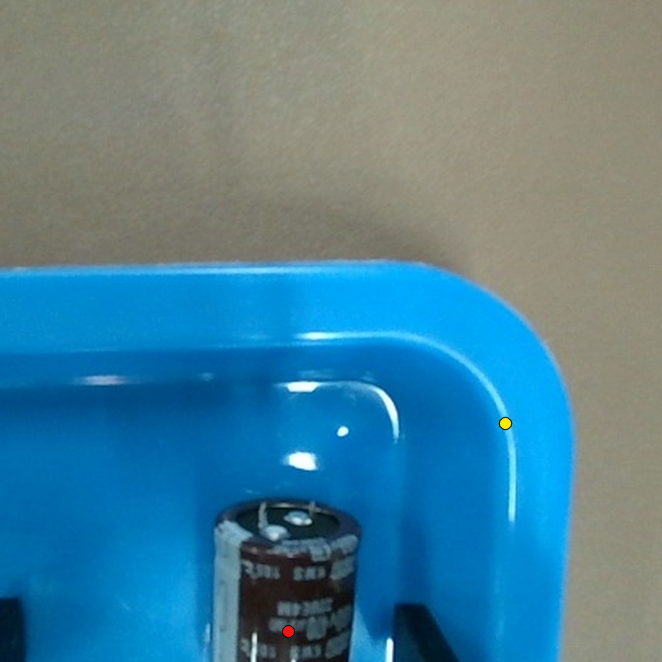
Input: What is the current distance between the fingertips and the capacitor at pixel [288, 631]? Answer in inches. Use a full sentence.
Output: The capacitor at pixel [288, 631] lies roughly 2.1 in from the fingertips.
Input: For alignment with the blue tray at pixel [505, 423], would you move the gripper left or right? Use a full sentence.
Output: Relative to the end effector, the blue tray at pixel [505, 423] falls on the right.
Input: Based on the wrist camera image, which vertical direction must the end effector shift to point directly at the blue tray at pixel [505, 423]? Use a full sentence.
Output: Per the wrist feed, pointing the jaws at the blue tray at pixel [505, 423] needs a move up.
